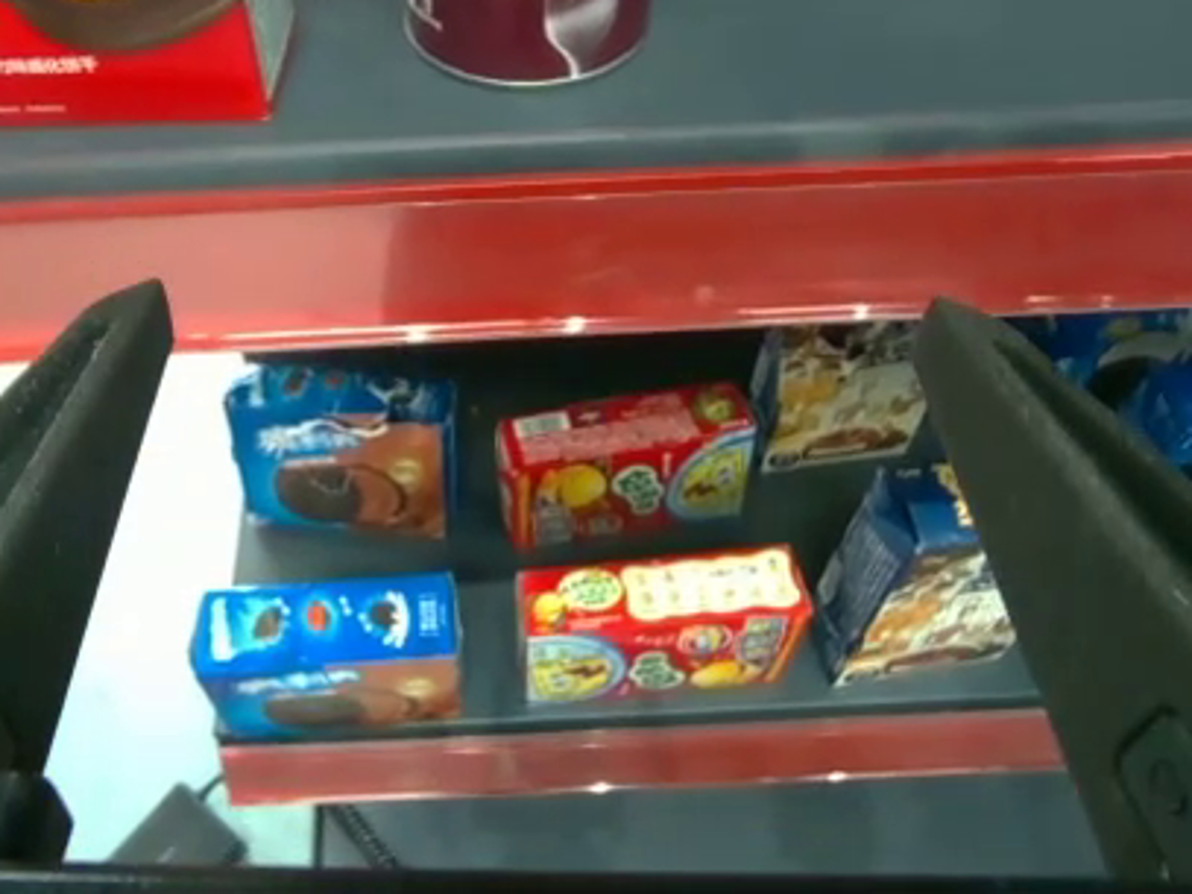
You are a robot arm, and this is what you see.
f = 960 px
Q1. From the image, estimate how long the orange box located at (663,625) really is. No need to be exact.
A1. I'd say 143 millimeters.

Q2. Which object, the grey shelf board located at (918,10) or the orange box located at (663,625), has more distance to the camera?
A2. The orange box lies farther out.

